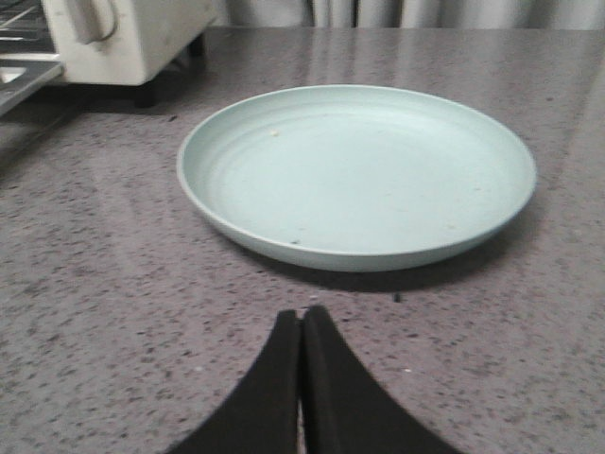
Q1. Of the two, the pale green plate at (355, 170) and the spot at (123, 243), which is closest to the camera?
A1. The spot at (123, 243).

Q2. Tell me the distance between the camera and the spot at (409, 25). In centimeters, please.
A2. Approx. 61.2 cm.

Q3. Would the spot at (335, 156) be farther from the viewpoint than the spot at (478, 360)? (Y/N)
A3. Y.

Q4. Estimate the distance from the camera to the spot at (526, 300). In centimeters, please.
A4. Approx. 20.9 cm.

Q5. Calculate the distance from the spot at (409, 25) to the pale green plate at (355, 170). In centimeters, please.
A5. Approx. 40.0 cm.

Q6. depth check: the spot at (22, 357) beyond the spot at (500, 282)? (Y/N)
A6. N.

Q7. Using depth, how far is the spot at (478, 360) from the spot at (526, 300) (centimeters)?
A7. Approx. 4.5 cm.

